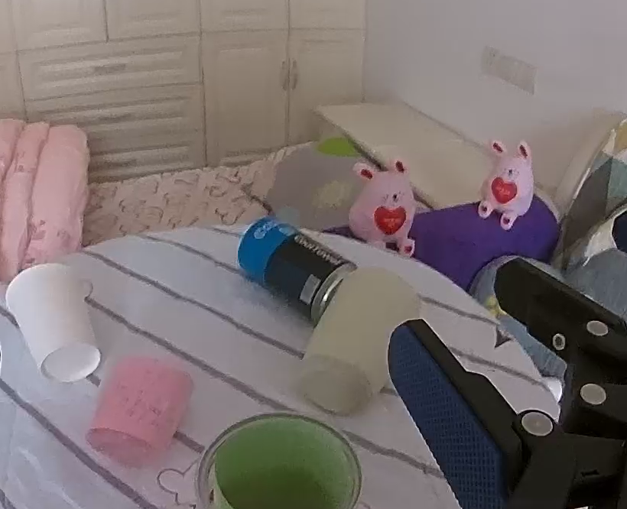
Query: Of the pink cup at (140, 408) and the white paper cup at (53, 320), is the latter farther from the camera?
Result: Yep.
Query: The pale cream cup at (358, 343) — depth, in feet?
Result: 1.1
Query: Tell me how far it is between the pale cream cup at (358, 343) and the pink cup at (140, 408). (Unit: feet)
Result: 0.5
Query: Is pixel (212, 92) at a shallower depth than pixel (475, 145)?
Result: Nope.
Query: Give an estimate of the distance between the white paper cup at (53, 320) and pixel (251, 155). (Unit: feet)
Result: 6.2
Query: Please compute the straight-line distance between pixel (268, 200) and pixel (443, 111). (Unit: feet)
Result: 2.5
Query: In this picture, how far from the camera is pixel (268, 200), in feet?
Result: 4.7
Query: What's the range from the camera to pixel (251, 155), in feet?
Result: 7.1
